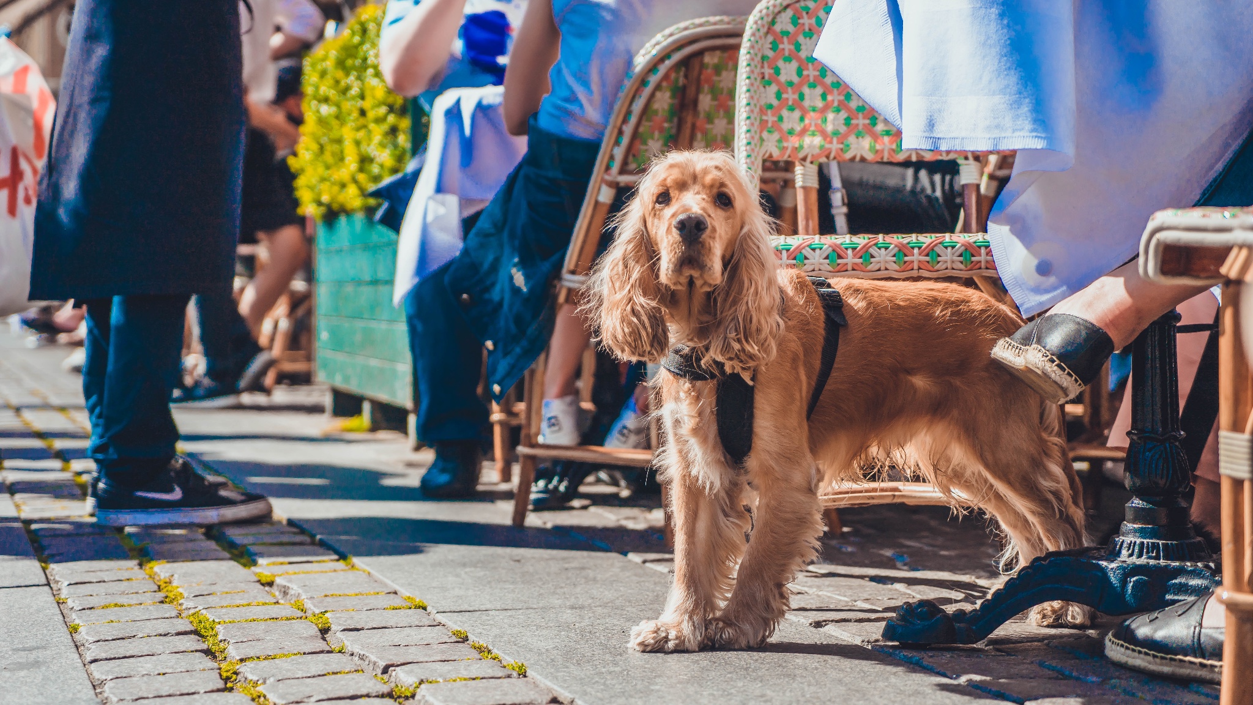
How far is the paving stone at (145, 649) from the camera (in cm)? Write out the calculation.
Opposite edges: (84, 653), (201, 641)
Real size ~ 24.0 cm
Size in the image = sqrt((201 - 84)**2 + (653 - 641)**2) = 118 px
Focal length ~ 1110 px
Depth = focal length * real size / size in the image = 1110 * 24.0 / 118 = 225.8 cm
